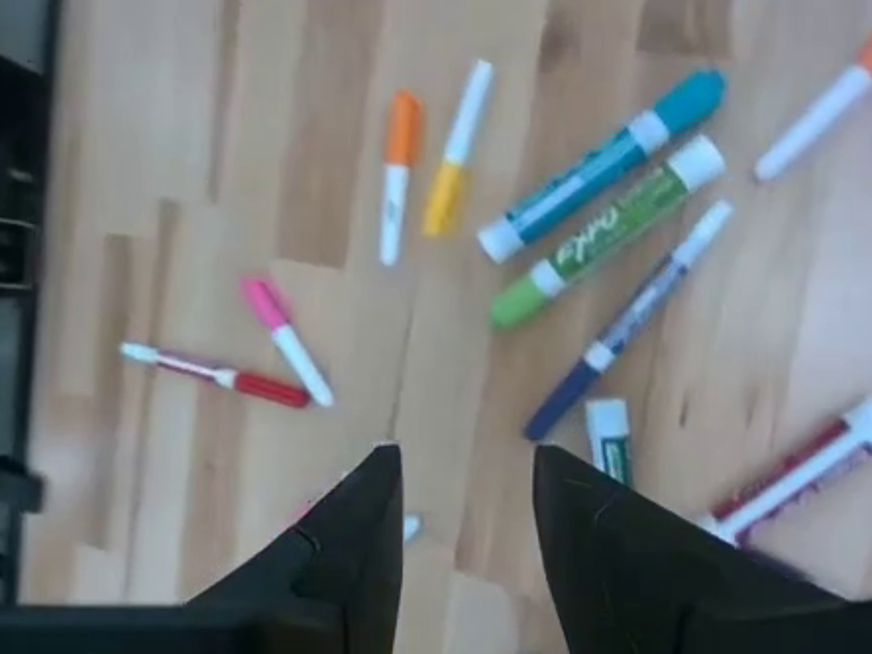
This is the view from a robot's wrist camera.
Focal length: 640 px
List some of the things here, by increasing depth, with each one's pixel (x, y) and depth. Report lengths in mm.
green marker: [700, 162]; 264 mm
teal marker: [680, 110]; 268 mm
yellow marker: [446, 195]; 312 mm
orange marker: [401, 154]; 320 mm
pink marker: [262, 295]; 360 mm
red marker: [226, 378]; 371 mm

